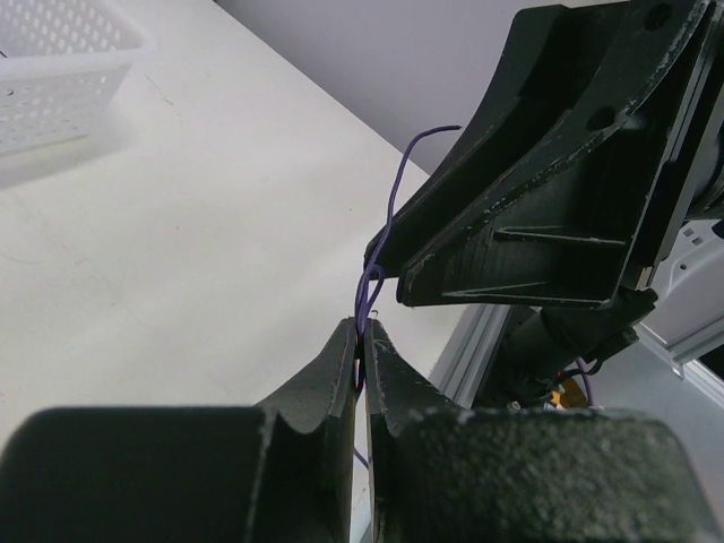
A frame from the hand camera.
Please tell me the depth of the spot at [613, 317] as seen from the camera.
approximately 389 millimeters
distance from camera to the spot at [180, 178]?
approximately 430 millimeters
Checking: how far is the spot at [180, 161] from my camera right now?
approximately 446 millimeters
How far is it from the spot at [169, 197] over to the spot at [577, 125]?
approximately 366 millimeters
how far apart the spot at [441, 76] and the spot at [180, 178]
approximately 459 millimeters
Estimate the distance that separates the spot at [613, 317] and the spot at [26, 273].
approximately 460 millimeters
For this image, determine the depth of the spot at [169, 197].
approximately 406 millimeters
